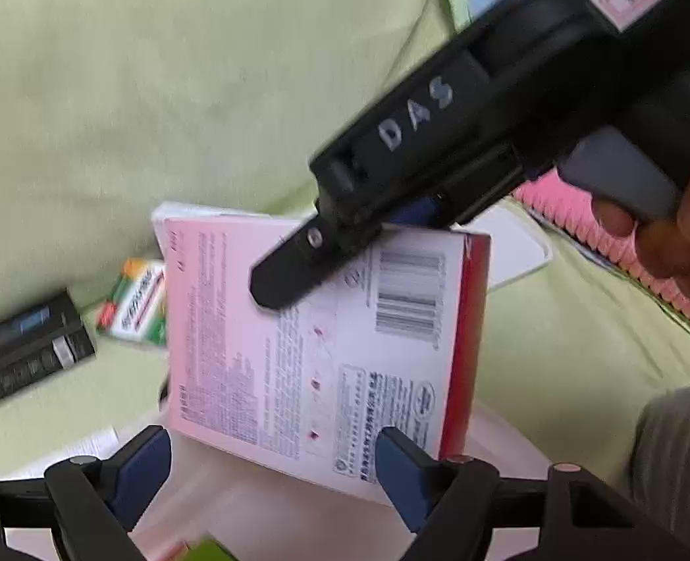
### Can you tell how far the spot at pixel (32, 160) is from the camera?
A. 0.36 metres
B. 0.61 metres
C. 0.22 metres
A. 0.36 metres

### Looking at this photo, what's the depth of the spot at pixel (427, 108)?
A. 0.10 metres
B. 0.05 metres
A. 0.10 metres

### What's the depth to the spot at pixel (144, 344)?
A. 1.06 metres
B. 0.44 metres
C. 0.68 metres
B. 0.44 metres

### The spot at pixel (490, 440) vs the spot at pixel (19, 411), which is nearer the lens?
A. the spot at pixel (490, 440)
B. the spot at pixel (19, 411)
A. the spot at pixel (490, 440)

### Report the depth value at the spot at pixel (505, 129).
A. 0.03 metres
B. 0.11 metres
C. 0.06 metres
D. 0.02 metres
B. 0.11 metres

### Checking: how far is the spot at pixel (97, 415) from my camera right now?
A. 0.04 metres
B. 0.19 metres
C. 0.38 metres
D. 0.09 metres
C. 0.38 metres

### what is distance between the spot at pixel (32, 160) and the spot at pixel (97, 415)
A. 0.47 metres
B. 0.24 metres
B. 0.24 metres

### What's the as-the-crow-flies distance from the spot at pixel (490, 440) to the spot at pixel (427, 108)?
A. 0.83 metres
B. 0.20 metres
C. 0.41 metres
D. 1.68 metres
B. 0.20 metres

